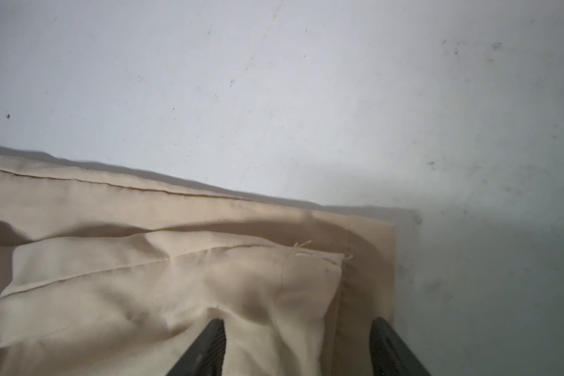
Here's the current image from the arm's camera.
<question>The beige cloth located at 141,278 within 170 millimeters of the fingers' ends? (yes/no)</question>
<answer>Yes.</answer>
